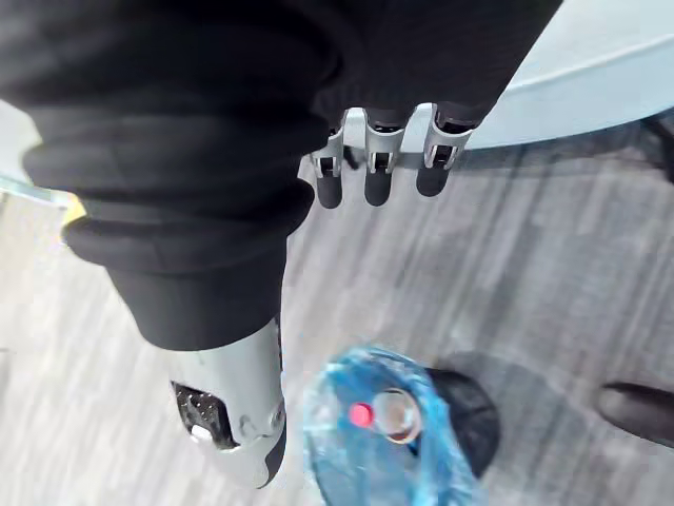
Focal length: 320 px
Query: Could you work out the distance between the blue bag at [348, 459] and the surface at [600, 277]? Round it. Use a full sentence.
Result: The distance of the blue bag at [348, 459] from the surface at [600, 277] is about 46cm.
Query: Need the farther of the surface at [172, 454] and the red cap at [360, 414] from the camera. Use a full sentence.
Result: For the surface at [172, 454] versus the red cap at [360, 414], the deeper object is the surface at [172, 454].
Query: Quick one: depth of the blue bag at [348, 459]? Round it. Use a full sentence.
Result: From the viewpoint of this photo, the blue bag at [348, 459] is 44cm away.
